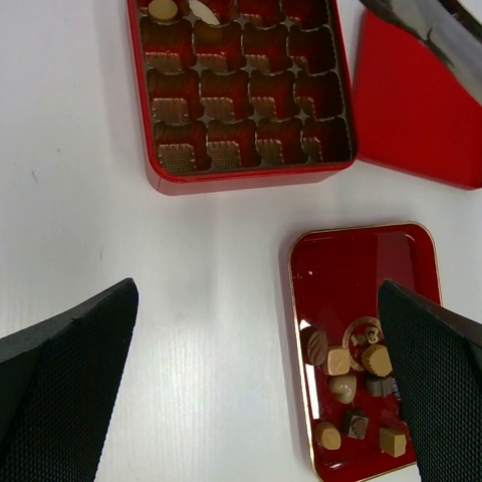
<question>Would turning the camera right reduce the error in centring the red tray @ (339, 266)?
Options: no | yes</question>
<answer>yes</answer>
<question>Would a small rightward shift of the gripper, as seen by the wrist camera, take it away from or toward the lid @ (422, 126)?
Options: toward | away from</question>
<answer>toward</answer>
